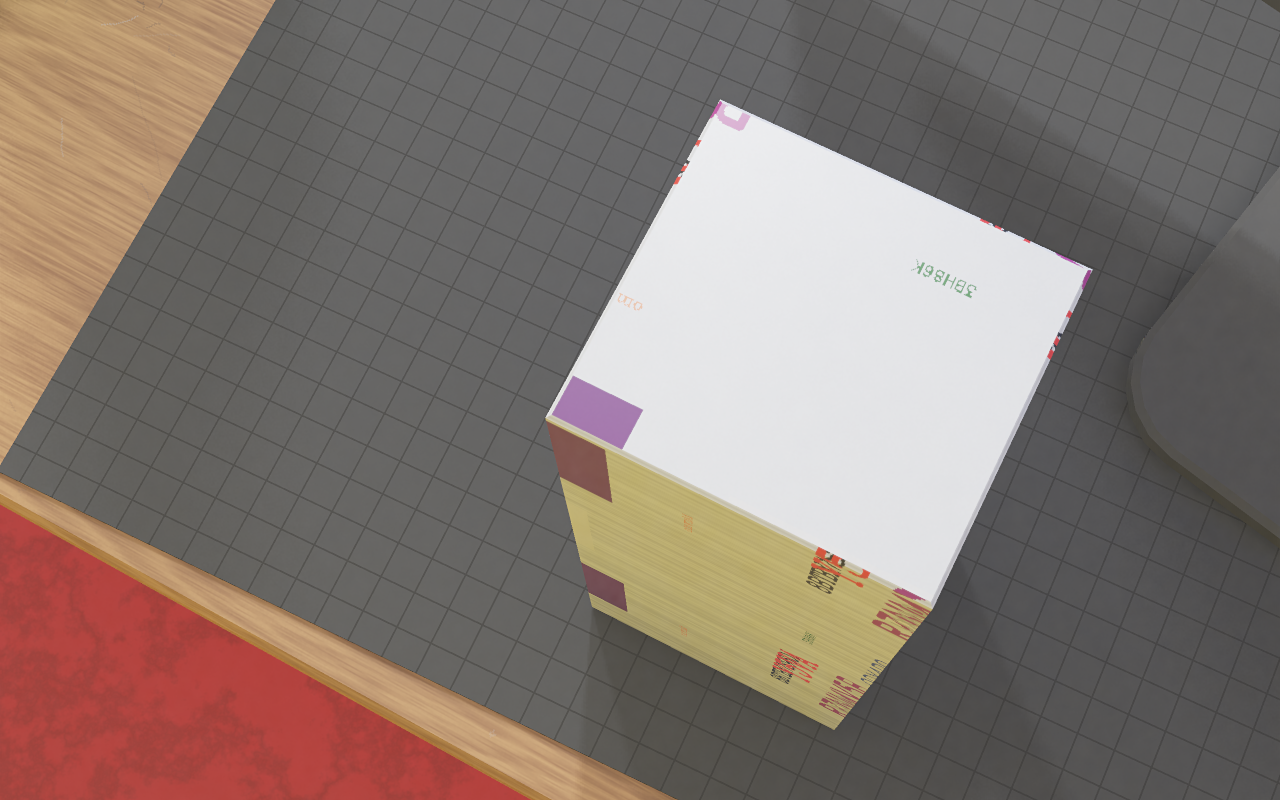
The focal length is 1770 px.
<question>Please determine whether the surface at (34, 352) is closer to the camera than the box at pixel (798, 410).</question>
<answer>No.</answer>
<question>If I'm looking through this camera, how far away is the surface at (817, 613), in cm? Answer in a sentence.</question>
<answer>By my estimate, the surface at (817, 613) is 34.5 centimetres from the camera.</answer>
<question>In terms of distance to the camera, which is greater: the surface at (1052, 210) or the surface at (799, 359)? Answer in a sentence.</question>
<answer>When the surface at (1052, 210) and the surface at (799, 359) are compared by camera distance, the farther is the surface at (1052, 210).</answer>
